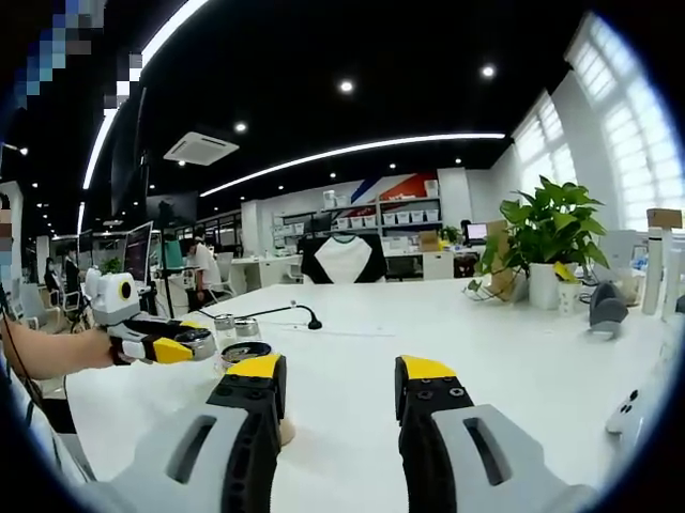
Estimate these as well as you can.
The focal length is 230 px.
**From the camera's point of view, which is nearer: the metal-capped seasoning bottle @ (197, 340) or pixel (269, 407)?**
Pixel (269, 407) sits closer.

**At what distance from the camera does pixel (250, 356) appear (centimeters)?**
Approximately 18 centimeters.

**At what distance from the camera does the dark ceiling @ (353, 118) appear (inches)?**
116 inches from the camera.

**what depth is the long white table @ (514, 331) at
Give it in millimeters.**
Somewhere near 362 millimeters.

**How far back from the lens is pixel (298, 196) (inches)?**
The depth is 213 inches.

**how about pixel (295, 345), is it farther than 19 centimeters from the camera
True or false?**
true

